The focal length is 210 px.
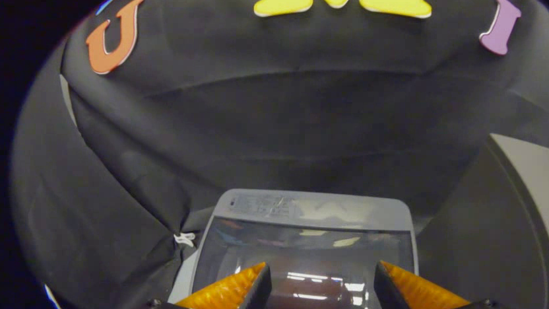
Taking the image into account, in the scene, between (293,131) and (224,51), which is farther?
(293,131)

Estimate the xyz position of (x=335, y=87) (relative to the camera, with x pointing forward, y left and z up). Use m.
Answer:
(0.315, -0.090, 0.125)

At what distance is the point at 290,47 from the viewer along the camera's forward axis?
28.0cm

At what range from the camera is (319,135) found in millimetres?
393

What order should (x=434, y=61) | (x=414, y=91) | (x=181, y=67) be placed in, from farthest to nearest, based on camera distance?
(x=181, y=67)
(x=414, y=91)
(x=434, y=61)

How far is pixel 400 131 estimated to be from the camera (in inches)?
13.43

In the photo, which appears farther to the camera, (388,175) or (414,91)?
(388,175)

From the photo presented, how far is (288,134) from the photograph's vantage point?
16.01 inches

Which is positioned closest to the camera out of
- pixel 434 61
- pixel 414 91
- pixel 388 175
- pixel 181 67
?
pixel 434 61

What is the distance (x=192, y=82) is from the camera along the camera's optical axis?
0.354 metres

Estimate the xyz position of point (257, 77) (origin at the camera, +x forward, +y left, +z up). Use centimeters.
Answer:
(33.0, 3.4, 14.5)

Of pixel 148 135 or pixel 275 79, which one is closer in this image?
pixel 275 79

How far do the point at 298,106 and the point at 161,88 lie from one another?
0.285 meters

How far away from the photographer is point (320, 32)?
251 millimetres

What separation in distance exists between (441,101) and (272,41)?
11.76 inches

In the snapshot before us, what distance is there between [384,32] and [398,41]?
1.06 inches

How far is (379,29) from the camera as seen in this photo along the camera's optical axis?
0.222m

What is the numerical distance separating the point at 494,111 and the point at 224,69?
1.680 feet

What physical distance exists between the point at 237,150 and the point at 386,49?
0.361 metres

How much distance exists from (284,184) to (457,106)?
0.428 metres

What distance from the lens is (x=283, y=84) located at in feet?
1.086

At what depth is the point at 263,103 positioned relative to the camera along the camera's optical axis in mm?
366

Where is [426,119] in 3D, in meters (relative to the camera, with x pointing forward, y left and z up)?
(0.309, -0.265, 0.084)
